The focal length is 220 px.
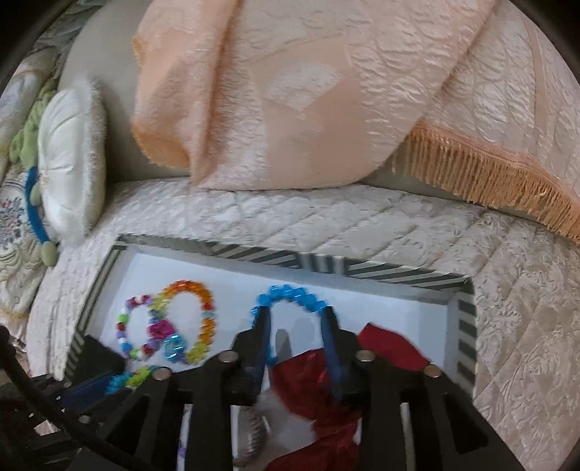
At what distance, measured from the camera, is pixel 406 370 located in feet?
0.231

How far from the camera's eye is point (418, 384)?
62mm

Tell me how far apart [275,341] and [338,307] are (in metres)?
0.048

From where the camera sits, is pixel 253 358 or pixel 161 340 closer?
pixel 253 358

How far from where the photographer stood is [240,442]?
0.106m

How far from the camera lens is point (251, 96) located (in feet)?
0.540

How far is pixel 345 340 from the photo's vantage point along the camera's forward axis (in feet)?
0.300

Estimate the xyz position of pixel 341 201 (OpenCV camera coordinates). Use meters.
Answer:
(0.046, -0.052, 0.202)

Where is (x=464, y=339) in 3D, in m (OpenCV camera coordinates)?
(0.097, 0.046, 0.091)

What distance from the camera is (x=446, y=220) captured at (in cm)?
16.3

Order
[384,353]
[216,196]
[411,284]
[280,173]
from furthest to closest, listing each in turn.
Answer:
[216,196], [280,173], [411,284], [384,353]

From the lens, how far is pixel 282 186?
216 mm

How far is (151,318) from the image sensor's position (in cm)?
16.0

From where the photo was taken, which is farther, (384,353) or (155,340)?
(155,340)

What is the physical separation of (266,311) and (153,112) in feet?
0.783

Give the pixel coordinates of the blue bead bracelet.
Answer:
[290,295]

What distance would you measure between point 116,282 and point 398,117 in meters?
0.311

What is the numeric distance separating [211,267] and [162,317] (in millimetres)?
63
